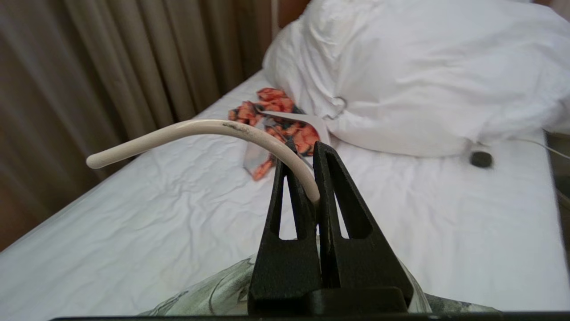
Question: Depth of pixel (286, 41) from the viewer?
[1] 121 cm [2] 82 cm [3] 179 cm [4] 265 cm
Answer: 1

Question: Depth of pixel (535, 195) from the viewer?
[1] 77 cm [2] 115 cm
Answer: 1

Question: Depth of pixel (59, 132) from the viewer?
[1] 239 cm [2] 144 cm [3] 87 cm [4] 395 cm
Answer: 2

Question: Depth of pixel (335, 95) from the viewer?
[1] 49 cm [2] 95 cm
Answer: 2

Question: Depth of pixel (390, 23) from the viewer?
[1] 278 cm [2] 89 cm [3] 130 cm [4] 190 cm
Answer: 2

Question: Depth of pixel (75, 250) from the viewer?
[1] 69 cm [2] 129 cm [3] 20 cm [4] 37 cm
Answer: 1

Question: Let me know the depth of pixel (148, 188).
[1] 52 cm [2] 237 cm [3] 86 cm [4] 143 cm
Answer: 3

